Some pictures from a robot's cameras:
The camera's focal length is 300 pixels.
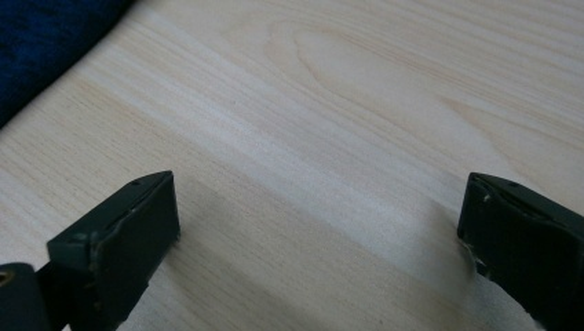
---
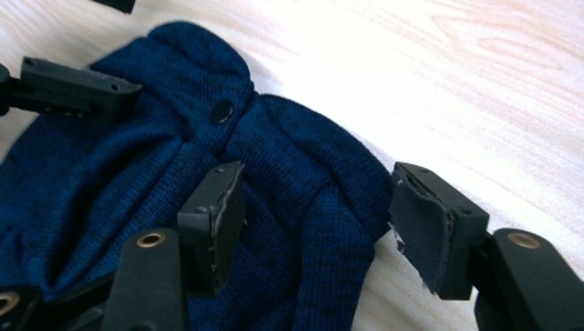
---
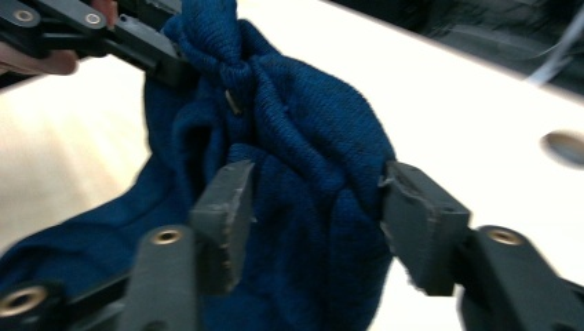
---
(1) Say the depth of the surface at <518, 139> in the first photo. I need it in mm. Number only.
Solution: 113
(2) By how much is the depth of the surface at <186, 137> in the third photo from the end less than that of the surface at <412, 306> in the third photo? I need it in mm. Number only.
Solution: 97
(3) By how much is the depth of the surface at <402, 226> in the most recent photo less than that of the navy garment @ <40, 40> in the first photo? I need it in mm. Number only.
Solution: 41
